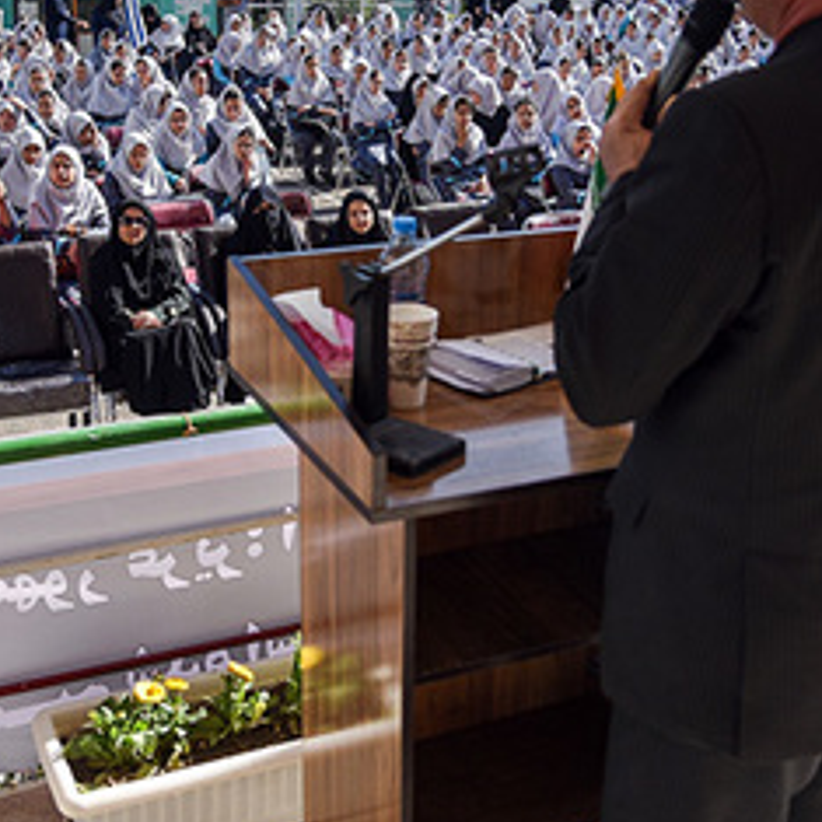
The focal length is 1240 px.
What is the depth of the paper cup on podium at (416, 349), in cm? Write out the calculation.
Endpoints: (414, 301), (411, 410)
Physical size ~ 16.5 cm
Apparent size = sqrt((414 - 411)**2 + (410 - 301)**2) = 109 px
Distance = focal length * physical size / apparent size = 1240 * 16.5 / 109 = 187.7 cm
